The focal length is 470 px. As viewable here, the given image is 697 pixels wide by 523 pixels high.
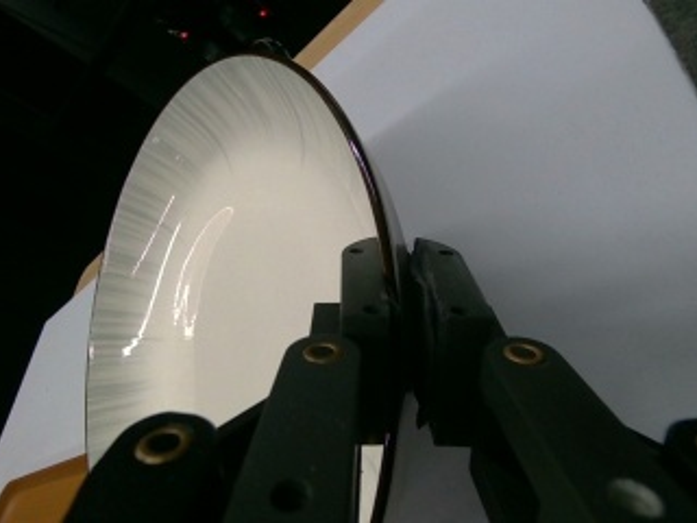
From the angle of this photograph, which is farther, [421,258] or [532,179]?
[532,179]

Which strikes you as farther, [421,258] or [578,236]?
[578,236]

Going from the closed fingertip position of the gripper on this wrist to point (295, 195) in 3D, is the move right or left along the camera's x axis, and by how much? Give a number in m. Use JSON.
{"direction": "left", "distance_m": 0.029}

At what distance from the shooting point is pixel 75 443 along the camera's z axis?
0.392 metres

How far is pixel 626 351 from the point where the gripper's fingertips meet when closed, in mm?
60

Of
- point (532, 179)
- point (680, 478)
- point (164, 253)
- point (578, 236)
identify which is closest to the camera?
point (680, 478)

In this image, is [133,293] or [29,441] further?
[29,441]

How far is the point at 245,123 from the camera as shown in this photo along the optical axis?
174mm

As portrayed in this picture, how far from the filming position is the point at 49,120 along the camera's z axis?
147.6 centimetres

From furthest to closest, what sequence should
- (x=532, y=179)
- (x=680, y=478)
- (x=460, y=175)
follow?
1. (x=460, y=175)
2. (x=532, y=179)
3. (x=680, y=478)

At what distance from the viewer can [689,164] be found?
0.400 ft

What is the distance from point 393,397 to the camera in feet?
0.257

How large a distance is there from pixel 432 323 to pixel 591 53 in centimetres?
13.2

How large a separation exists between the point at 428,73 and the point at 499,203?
0.096m

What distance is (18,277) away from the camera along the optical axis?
4.215 feet

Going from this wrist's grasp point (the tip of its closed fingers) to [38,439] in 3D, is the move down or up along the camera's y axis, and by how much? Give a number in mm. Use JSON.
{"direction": "down", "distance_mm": 173}

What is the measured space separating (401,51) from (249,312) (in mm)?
163

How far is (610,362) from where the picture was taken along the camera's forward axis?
11.7 centimetres

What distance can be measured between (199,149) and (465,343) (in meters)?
0.153

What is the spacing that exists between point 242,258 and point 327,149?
0.205ft

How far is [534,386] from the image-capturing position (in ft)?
0.197

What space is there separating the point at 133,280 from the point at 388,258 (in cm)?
16.0

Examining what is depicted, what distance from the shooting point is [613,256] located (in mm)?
127

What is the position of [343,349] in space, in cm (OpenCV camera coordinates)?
(-0.1, 1.3, 7.0)

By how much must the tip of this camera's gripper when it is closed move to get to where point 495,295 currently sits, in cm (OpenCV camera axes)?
(3.6, 0.2, 3.6)

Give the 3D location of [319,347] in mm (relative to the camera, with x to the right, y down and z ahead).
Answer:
(-4, 13, 72)

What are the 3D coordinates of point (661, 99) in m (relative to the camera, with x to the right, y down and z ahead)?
(0.091, -0.047, 0.135)
